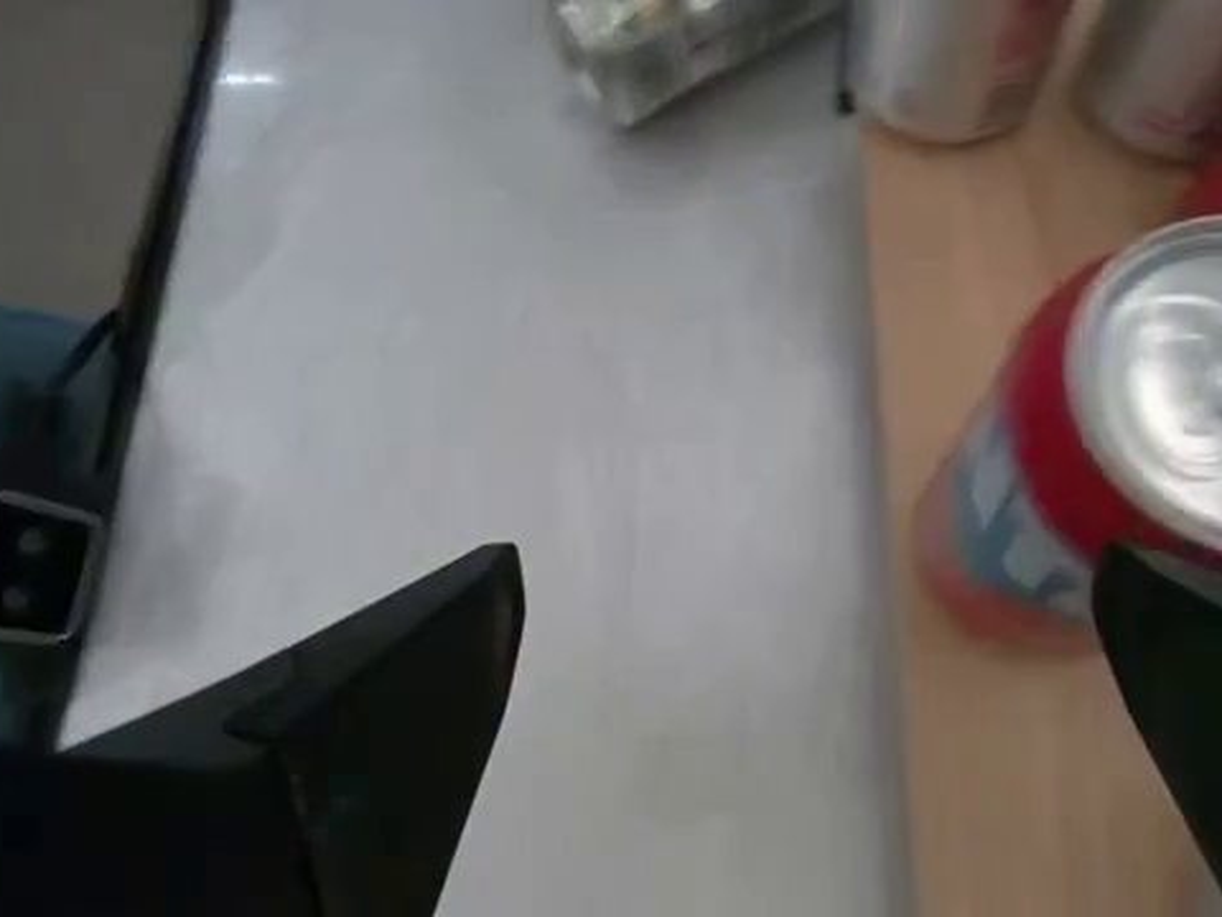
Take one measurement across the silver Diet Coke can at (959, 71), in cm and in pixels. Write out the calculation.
True size ≈ 5.4 cm
Edge pixels: (861, 71), (1045, 71)
Size in pixels = 1045 - 861 = 184 px
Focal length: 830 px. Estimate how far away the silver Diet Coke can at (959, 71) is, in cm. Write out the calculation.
Depth = focal length · true size / size in pixels = 830 · 5.4 / 184 = 24.4 cm
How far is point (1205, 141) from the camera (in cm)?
24.4
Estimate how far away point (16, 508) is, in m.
0.258
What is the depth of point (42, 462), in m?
0.276
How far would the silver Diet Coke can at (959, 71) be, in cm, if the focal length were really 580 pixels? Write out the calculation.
Depth = focal length · true size / size in pixels = 580 · 5.4 / 184 = 17.0 cm
